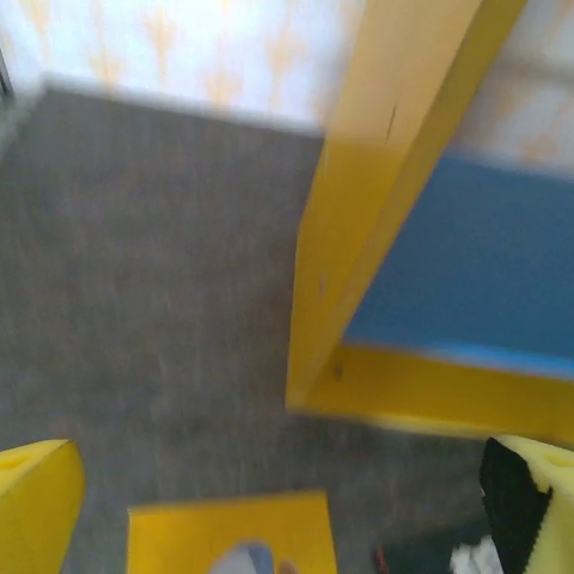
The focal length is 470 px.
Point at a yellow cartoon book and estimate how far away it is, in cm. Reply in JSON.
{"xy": [260, 535], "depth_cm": 33.6}
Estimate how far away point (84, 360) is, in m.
0.402
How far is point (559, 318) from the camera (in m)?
0.323
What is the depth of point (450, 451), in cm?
40.7
